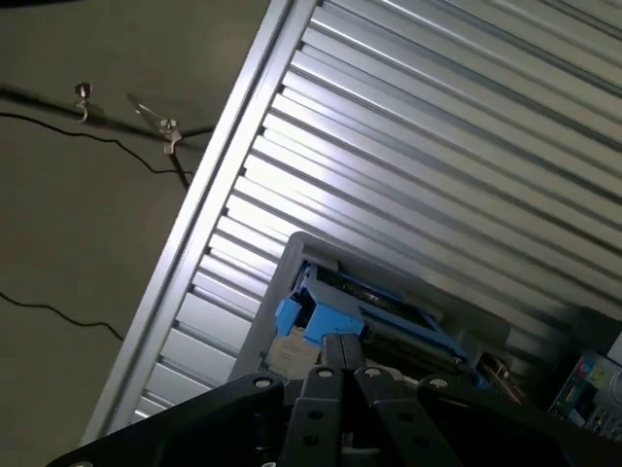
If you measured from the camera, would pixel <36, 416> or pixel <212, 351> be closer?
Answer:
pixel <212, 351>
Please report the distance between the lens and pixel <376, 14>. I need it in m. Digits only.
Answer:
0.327
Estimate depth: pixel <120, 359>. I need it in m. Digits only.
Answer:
0.371
